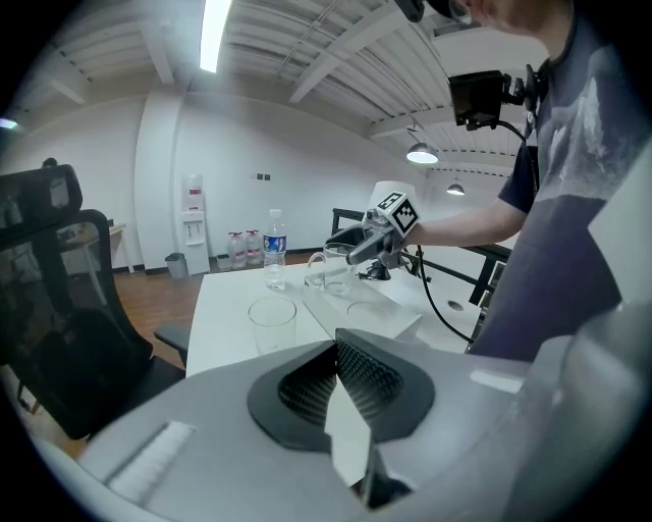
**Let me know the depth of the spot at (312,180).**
Somewhere near 2.53 m.

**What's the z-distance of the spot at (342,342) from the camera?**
0.09 m.

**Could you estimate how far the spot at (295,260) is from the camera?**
Around 2.65 m.

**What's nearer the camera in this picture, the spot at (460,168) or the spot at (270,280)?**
The spot at (270,280) is nearer the lens.

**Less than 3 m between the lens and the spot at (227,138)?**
yep

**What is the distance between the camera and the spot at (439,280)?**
It's 3.00 m away.

